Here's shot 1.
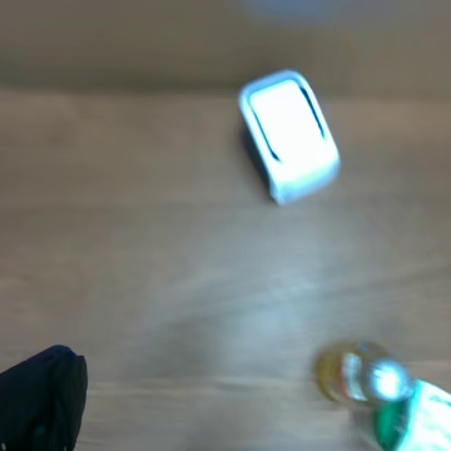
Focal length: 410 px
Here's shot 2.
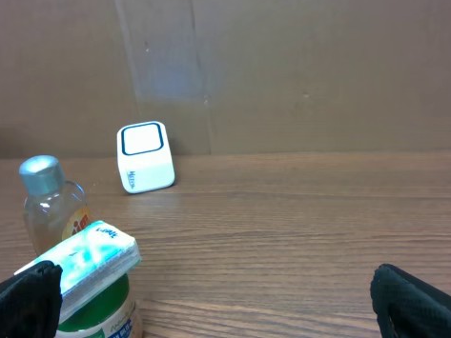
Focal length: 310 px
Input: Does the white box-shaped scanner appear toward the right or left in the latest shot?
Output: left
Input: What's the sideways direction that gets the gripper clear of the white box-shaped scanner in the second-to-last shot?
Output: left
